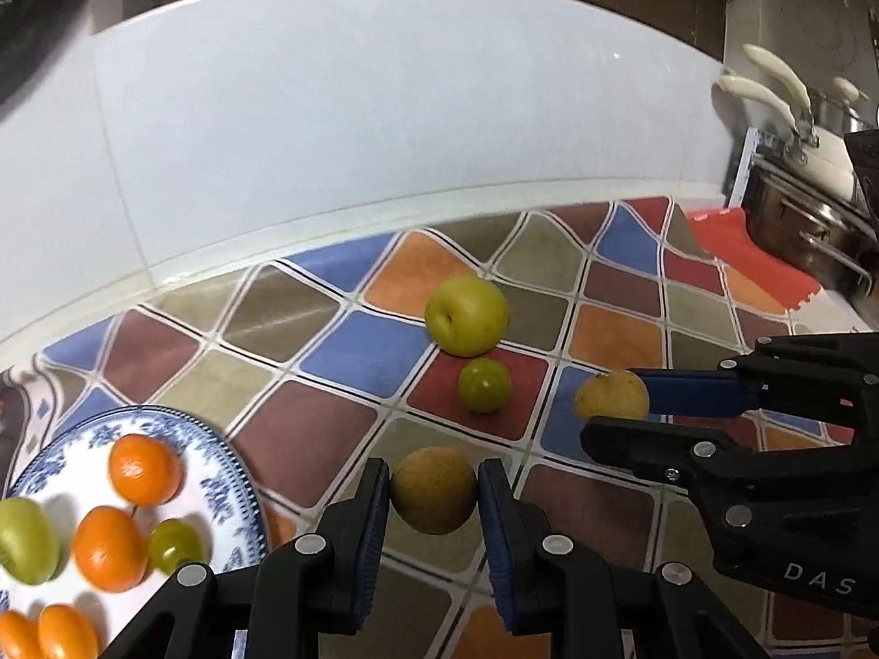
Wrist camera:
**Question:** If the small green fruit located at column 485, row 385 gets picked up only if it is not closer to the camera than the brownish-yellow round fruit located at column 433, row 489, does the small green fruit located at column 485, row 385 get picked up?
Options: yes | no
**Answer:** yes

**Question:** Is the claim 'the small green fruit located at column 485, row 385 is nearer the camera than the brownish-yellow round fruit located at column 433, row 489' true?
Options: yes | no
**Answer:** no

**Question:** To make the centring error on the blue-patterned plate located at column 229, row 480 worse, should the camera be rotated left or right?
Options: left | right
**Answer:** right

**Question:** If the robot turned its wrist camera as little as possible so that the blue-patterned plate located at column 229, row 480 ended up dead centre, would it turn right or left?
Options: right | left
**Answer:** left

